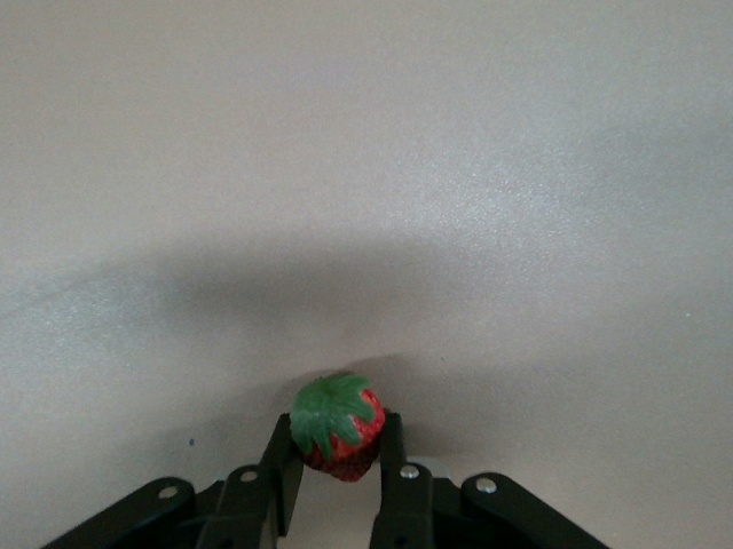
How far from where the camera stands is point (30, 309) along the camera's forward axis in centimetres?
16.3

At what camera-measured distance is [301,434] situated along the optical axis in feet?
0.470

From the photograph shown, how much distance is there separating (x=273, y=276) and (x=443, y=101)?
0.087 m

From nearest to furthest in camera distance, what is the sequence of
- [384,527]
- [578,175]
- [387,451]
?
[384,527], [387,451], [578,175]

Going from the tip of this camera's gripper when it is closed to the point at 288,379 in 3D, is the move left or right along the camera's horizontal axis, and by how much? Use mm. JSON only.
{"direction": "left", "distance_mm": 19}

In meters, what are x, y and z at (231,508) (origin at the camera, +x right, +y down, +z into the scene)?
(-0.031, 0.053, 0.101)

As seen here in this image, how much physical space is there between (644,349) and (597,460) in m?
0.044

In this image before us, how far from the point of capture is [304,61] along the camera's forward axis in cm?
15.6

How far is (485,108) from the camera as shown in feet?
0.508

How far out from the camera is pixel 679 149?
15.4 cm

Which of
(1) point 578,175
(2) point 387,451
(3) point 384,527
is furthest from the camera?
(1) point 578,175

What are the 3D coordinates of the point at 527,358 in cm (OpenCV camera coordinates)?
(5.7, 3.0, 15.9)

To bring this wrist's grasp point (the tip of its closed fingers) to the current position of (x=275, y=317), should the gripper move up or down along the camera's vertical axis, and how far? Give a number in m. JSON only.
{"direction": "up", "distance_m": 0.045}

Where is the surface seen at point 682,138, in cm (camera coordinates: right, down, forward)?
(10.9, -4.8, 15.3)

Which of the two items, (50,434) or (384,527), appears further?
(50,434)

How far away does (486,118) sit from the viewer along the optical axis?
0.155 meters

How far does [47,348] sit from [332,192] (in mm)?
121

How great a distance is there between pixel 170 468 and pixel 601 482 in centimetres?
16.0

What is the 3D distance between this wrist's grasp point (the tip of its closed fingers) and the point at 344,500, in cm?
2.5

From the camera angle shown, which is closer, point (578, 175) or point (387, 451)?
point (387, 451)

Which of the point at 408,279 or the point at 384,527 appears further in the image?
the point at 408,279

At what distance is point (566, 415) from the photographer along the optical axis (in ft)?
0.525

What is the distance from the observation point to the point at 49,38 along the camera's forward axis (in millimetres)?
158

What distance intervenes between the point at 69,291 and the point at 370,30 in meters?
0.144

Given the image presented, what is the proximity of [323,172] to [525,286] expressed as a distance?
0.083 meters

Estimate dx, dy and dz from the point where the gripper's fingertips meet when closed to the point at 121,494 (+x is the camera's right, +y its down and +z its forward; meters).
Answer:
(-0.083, 0.023, 0.002)

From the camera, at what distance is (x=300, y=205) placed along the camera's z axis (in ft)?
0.520
